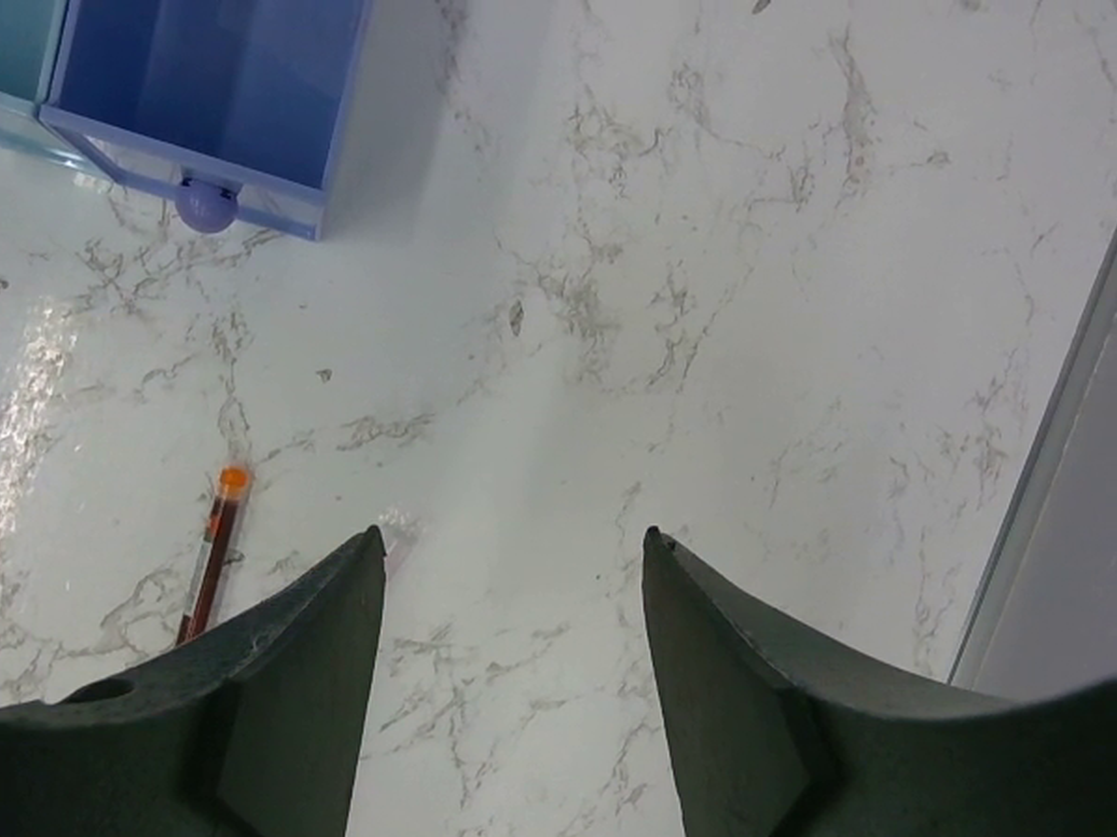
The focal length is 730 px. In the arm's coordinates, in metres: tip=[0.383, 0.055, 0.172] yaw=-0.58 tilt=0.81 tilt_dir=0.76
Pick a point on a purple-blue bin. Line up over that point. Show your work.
Purple-blue bin: at (207, 103)
Spot straight below the gripper: (425, 470)
Offset right in the picture: about -0.079 m
Offset up in the picture: about 0.138 m
Picture right, in the arm's axes = (cos(yaw), sin(yaw)) = (cos(-0.58), sin(-0.58)) = (0.836, -0.548)
Picture up, in the arm's axes = (-sin(yaw), cos(yaw)) = (0.548, 0.836)
Move = offset right * picture right + offset up * picture up = -0.079 * (0.836, -0.548) + 0.138 * (0.548, 0.836) = (0.010, 0.159) m
Target = tip + move = (0.383, 0.055) + (0.010, 0.159) = (0.393, 0.214) m
Length of the move = sqrt(0.010^2 + 0.159^2) = 0.159 m
Lined up before the move (within 0.02 m)? 0.159 >= 0.02, so no
